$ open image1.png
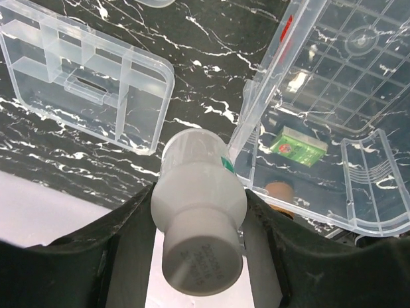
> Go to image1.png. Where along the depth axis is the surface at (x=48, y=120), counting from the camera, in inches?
16 in from the camera.
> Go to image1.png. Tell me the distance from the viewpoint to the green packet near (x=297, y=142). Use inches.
Estimated at 12 in.
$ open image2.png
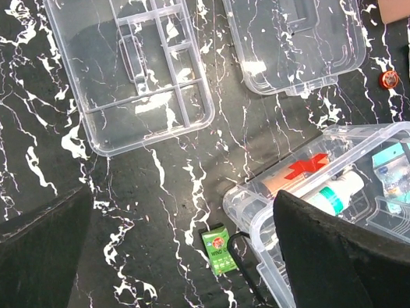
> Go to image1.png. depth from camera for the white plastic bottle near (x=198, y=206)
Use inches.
I'd say 4 in.
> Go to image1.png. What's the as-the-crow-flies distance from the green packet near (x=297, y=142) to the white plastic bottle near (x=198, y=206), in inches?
~9 in
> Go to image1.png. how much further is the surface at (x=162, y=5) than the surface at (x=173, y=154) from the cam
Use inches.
Close to 4 in.
